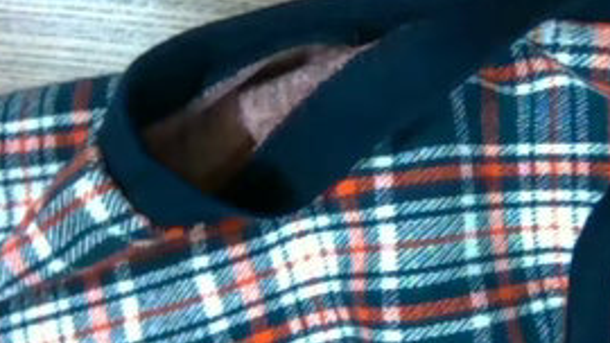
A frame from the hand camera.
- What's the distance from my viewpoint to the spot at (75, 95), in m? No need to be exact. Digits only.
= 0.25
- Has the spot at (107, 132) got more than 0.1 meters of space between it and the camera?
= Yes
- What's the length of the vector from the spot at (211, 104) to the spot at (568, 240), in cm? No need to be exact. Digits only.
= 12
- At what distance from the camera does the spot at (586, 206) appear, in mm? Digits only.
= 215
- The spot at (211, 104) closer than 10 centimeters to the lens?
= No
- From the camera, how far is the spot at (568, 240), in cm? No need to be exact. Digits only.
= 22
